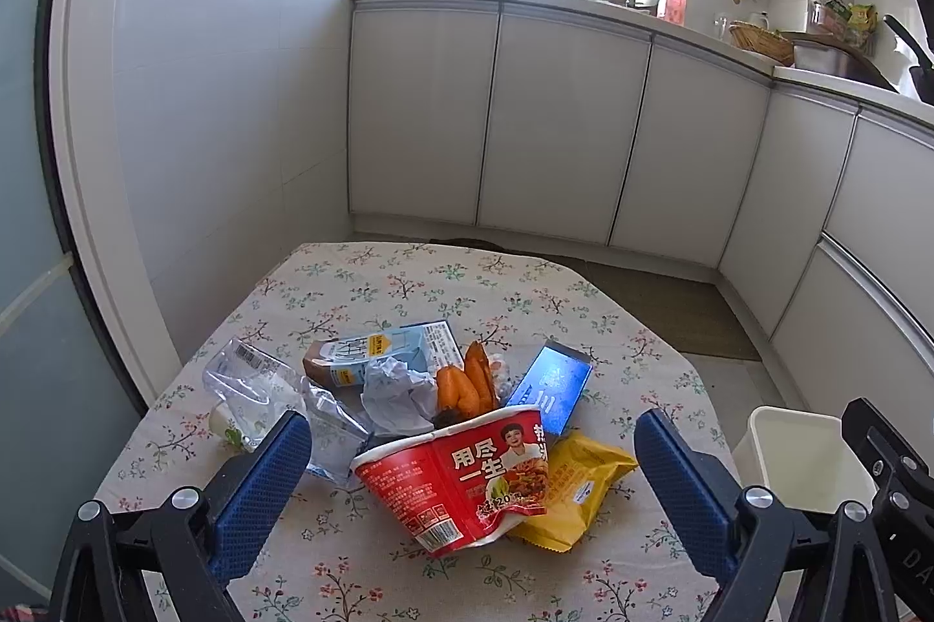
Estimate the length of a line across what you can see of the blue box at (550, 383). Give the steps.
Actual size: about 5.7 cm
Endpoints: (528, 368), (578, 402)
Size in pixels = sqrt((578 - 528)^2 + (402 - 368)^2) = 60 px
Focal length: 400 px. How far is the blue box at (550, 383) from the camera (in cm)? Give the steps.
Distance from the camera = focal length * actual size / size in pixels = 400 * 5.7 / 60 = 38.0 cm
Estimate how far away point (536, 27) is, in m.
0.81
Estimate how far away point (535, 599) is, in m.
0.23
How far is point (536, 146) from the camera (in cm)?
99.5
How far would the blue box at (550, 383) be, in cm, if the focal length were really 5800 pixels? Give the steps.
Distance from the camera = focal length * actual size / size in pixels = 5800 * 5.7 / 60 = 551.0 cm
